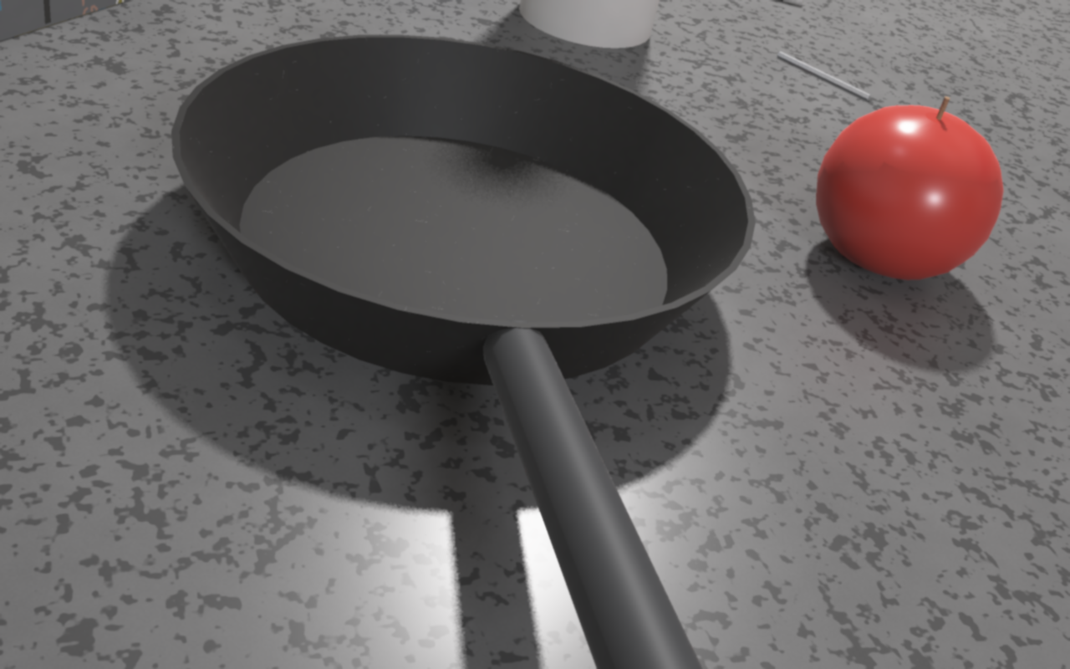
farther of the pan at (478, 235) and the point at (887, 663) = pan at (478, 235)
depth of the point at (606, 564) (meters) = 0.275
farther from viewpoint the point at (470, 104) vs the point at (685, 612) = point at (470, 104)
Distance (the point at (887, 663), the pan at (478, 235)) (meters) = 0.248
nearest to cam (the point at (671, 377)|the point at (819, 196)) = point at (671, 377)
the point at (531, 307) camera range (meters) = 0.469
